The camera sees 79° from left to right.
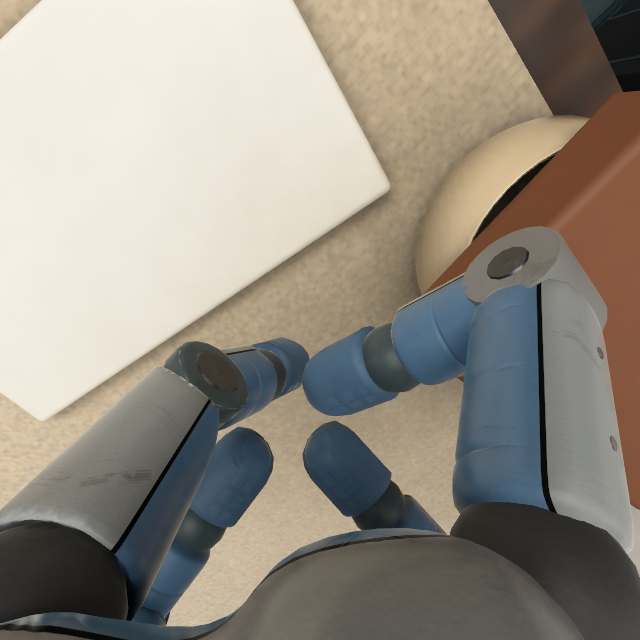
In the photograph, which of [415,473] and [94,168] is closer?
[94,168]

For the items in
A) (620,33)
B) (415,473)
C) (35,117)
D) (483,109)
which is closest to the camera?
(35,117)

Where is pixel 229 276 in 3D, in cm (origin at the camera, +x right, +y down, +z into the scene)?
(-4.8, -2.3, 20.3)

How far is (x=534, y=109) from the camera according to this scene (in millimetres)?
190

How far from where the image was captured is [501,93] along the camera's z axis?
0.609 ft

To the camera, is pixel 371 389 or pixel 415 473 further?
pixel 415 473

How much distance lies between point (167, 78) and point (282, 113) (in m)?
0.049

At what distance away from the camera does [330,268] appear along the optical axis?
0.218m

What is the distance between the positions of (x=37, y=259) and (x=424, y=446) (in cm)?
27.0

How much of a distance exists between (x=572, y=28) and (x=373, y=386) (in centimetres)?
21.3

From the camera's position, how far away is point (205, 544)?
11.8cm

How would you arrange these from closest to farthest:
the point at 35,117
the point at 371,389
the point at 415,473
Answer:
the point at 371,389
the point at 35,117
the point at 415,473

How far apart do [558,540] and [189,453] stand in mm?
56

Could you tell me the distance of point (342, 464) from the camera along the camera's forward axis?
12.2 cm

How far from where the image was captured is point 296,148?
178 mm

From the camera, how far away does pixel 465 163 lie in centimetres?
19.0

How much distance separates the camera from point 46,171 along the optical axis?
0.173 meters

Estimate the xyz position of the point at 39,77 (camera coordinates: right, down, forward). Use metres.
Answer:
(-0.115, -0.100, 0.158)

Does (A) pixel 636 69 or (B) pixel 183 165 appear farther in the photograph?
(A) pixel 636 69

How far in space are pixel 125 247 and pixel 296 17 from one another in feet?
0.422

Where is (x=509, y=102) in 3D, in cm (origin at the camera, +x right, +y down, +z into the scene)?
(9.3, -10.6, 18.8)

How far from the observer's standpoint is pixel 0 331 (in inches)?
8.10

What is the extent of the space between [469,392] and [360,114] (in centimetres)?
16.3
